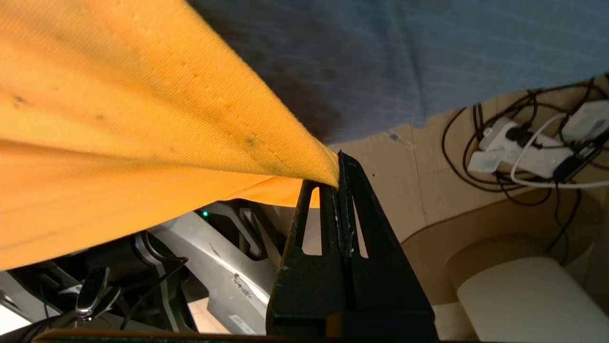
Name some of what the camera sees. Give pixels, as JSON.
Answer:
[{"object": "T-shirt", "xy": [143, 124]}]

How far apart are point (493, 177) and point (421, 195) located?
0.201 m

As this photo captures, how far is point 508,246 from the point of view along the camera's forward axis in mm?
941

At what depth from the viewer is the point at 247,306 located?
28.09 inches

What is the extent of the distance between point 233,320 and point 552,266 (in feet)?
2.907

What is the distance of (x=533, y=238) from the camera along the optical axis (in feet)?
3.254

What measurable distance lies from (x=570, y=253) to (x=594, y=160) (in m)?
0.392

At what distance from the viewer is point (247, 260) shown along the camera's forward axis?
65.9 centimetres

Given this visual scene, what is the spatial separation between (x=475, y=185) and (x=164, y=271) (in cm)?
83.7

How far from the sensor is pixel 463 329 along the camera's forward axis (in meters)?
1.234

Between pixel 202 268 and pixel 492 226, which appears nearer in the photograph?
pixel 202 268

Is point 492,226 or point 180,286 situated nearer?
point 180,286

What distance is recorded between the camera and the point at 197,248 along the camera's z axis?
0.619m

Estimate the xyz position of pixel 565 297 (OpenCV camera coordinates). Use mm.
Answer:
(660, 322, 785)

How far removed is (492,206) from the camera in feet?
3.011

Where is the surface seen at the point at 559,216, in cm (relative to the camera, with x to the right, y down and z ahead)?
(77.7, 13.8, 94.7)

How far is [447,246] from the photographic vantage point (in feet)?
3.267

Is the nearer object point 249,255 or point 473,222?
point 249,255
